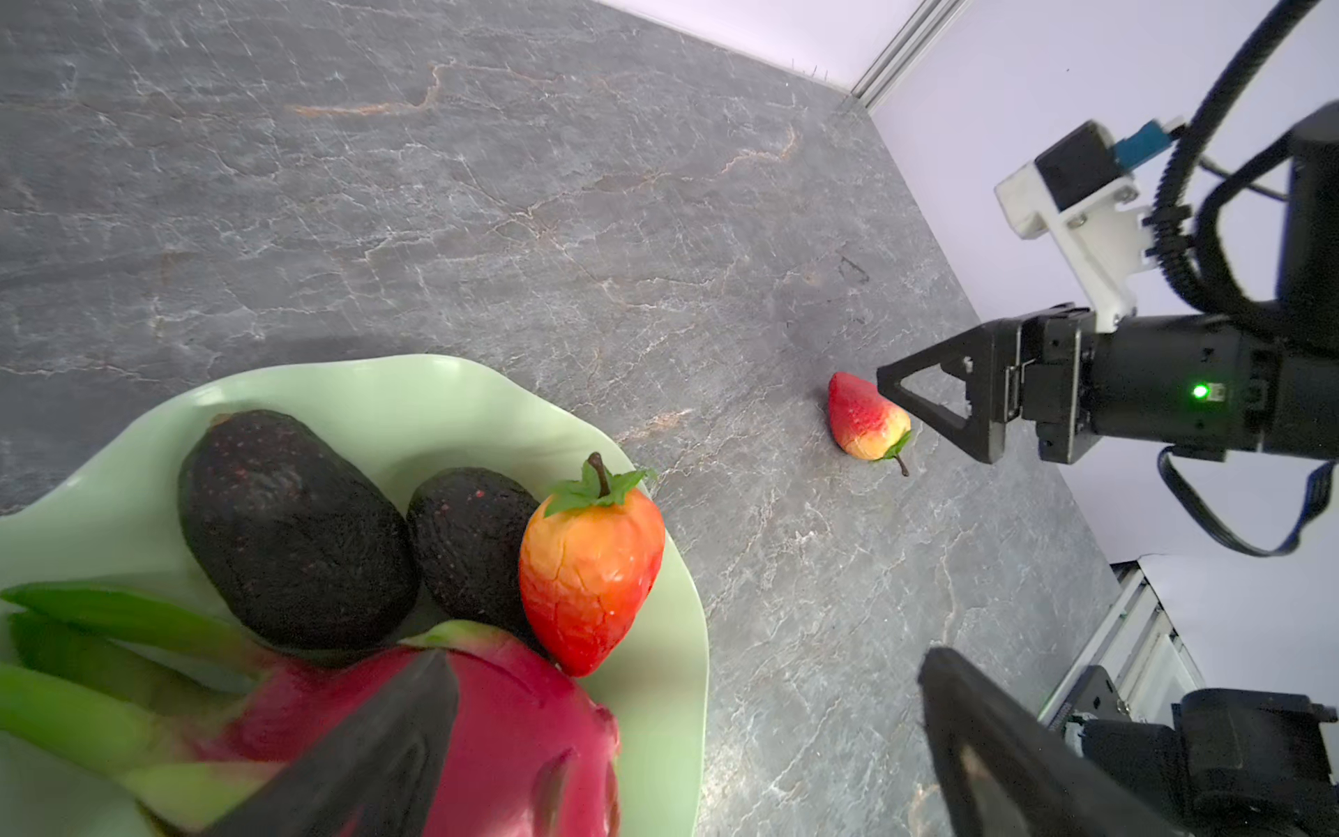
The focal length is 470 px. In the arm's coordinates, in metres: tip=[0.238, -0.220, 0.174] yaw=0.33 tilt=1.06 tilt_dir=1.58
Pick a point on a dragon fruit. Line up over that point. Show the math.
Dragon fruit: at (523, 731)
Going straight down, the gripper lands at: (550, 688)
Error right in the image: about -0.010 m
Error up in the image: about -0.011 m
Image right, in the arm's axes = (cos(yaw), sin(yaw)) = (cos(0.33), sin(0.33)) = (0.946, 0.324)
Image up, in the arm's axes = (-sin(yaw), cos(yaw)) = (-0.324, 0.946)
Move = error right * image right + error up * image up = -0.010 * (0.946, 0.324) + (-0.011) * (-0.324, 0.946) = (-0.006, -0.014) m
New position = tip + move = (0.238, -0.220) + (-0.006, -0.014) = (0.232, -0.234) m
Length of the move = sqrt((-0.006)^2 + (-0.014)^2) = 0.015 m
Lined up already (within 0.02 m)? 0.015 < 0.02, so yes
